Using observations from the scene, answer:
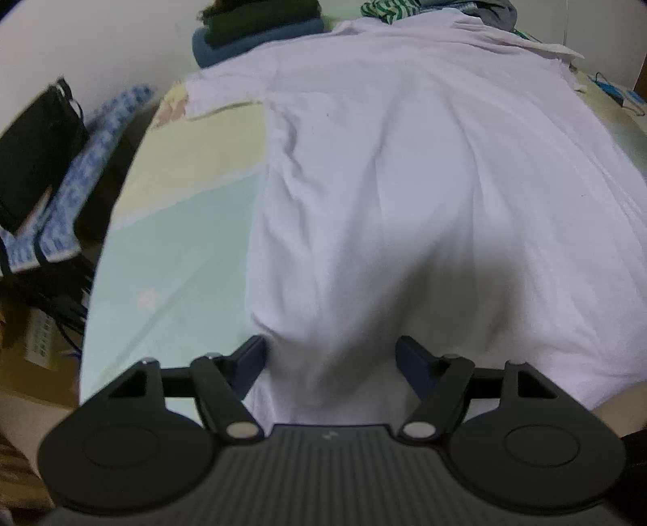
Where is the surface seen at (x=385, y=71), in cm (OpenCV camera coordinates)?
(5.9, -22.8, 29.3)

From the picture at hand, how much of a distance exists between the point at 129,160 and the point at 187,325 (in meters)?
0.635

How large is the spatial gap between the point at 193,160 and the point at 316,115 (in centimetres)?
13.0

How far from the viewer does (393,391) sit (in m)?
0.143

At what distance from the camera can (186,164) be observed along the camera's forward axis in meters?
0.265

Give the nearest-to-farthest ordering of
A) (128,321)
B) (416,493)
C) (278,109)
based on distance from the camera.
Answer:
(416,493) → (128,321) → (278,109)

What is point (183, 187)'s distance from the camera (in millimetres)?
248

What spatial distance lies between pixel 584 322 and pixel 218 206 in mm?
279

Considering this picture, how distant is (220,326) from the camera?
0.580ft

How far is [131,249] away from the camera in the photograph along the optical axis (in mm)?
221

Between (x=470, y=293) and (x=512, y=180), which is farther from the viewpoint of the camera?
(x=512, y=180)

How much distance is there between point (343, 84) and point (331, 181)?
15.4 centimetres

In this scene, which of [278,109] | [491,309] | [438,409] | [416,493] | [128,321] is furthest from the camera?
[278,109]

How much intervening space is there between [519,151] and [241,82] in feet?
1.079

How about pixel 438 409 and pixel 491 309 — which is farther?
pixel 491 309

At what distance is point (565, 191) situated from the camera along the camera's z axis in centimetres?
19.2

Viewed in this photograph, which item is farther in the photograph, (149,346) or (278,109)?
(278,109)

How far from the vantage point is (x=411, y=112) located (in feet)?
0.823

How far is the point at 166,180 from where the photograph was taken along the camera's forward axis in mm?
258

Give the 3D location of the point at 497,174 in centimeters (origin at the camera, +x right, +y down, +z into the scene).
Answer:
(12.8, -7.4, 20.5)

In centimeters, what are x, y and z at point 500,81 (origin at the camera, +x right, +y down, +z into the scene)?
(20.0, -22.8, 27.4)

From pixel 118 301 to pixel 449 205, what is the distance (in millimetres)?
262

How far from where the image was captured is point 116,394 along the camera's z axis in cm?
6.7
